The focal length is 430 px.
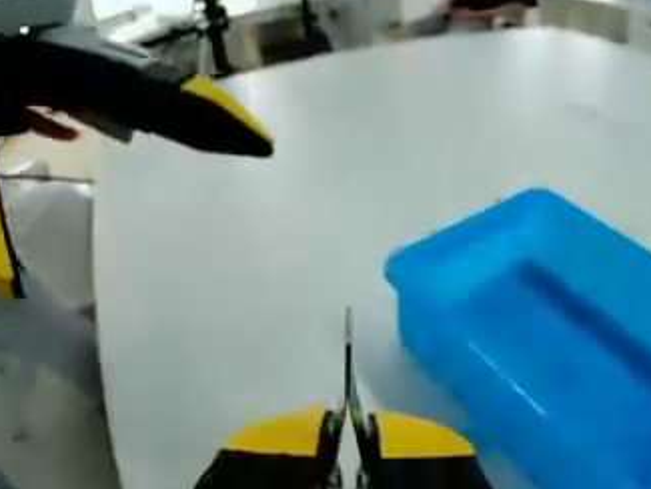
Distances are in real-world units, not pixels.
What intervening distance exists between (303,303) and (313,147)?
0.23m

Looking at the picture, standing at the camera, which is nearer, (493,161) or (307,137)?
(493,161)

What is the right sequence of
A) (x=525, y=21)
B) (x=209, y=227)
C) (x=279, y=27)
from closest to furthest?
(x=209, y=227), (x=525, y=21), (x=279, y=27)

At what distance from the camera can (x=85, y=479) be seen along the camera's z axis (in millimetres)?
181

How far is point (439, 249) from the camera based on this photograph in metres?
0.21

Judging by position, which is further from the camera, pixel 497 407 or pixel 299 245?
pixel 299 245

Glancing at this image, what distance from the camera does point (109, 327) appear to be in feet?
0.84

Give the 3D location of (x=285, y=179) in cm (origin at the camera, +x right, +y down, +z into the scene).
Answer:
(-3.7, -6.0, 38.9)

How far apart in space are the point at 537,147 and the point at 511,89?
0.20 m

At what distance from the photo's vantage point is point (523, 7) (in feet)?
6.05

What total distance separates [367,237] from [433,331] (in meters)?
0.13

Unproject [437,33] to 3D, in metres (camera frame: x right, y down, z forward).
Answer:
(0.603, -1.134, 2.028)

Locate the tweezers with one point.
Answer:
[349, 371]

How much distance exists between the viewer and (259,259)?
30.0cm

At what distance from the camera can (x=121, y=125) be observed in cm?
17.7

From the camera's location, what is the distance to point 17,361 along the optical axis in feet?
0.64

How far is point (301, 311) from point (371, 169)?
182mm

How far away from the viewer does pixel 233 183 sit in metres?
0.39
